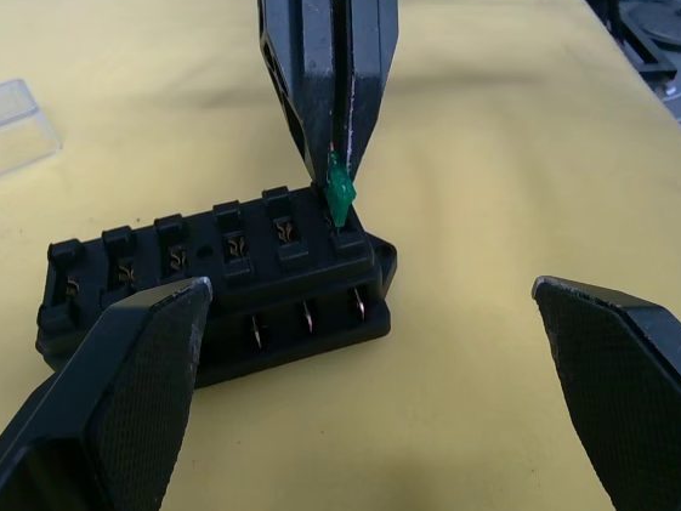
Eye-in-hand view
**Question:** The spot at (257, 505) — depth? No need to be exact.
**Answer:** Around 11 cm.

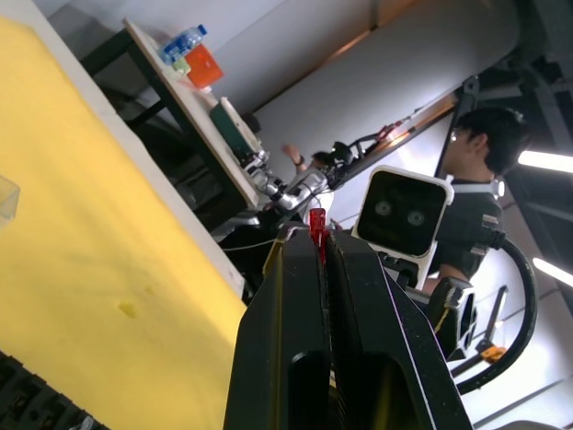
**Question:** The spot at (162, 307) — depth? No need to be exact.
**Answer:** Around 37 cm.

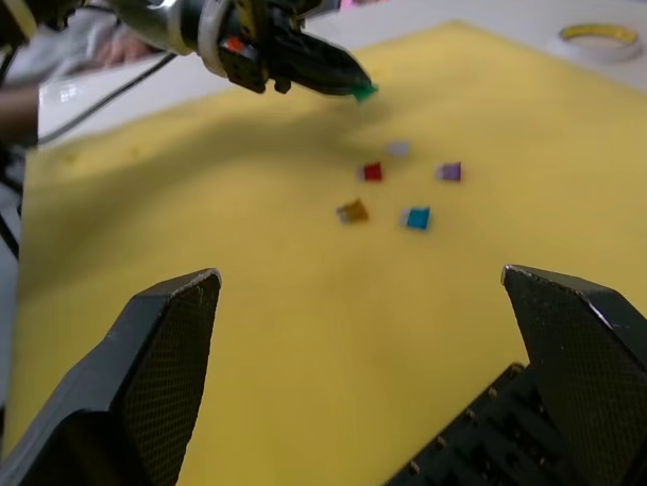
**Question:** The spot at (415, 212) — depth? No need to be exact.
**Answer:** Around 27 cm.

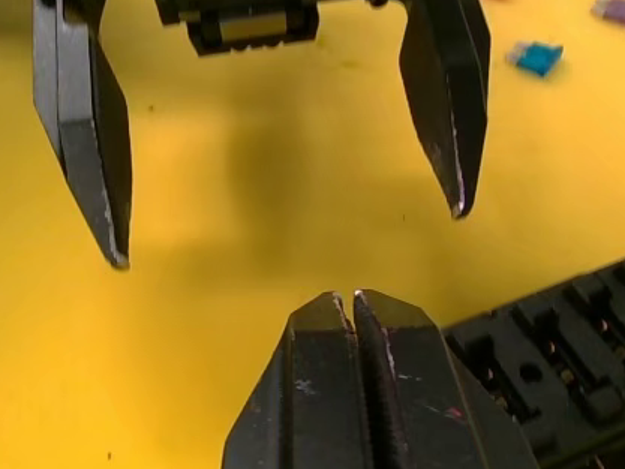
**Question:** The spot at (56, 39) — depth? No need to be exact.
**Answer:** Around 13 cm.

